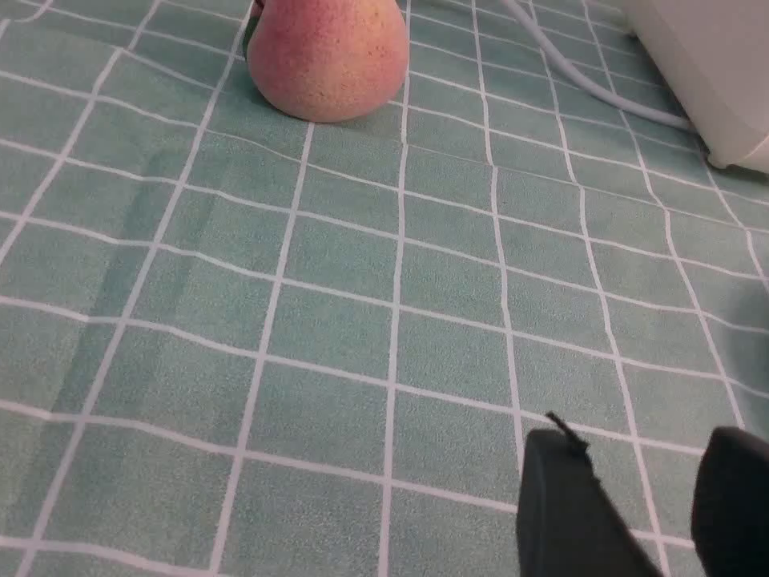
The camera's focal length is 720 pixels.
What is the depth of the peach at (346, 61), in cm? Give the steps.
Actual size ~ 6.9 cm
Edges: (247, 61), (407, 61)
Size in the image = 407 - 247 = 160 px
Depth = focal length * actual size / size in the image = 720 * 6.9 / 160 = 31.1 cm
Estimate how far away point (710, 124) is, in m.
0.43
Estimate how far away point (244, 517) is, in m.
0.19
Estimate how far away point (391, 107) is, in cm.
37.0
